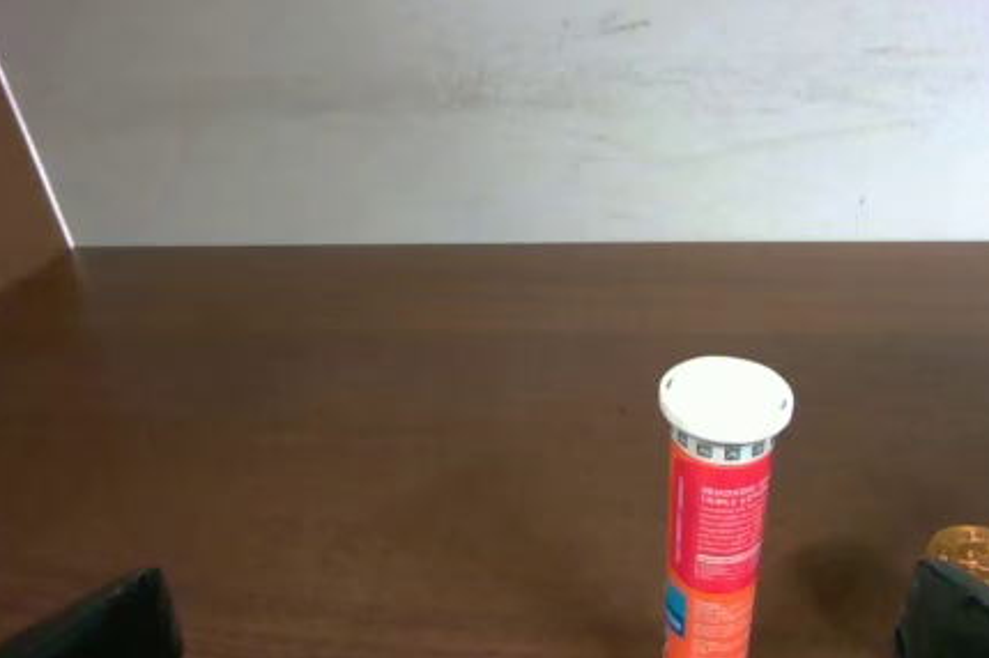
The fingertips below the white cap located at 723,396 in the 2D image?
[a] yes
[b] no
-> a
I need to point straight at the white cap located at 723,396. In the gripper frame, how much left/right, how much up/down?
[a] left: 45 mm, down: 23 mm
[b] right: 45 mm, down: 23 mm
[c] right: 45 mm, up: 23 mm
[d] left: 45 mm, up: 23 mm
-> b
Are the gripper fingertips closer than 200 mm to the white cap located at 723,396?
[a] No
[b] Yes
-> b
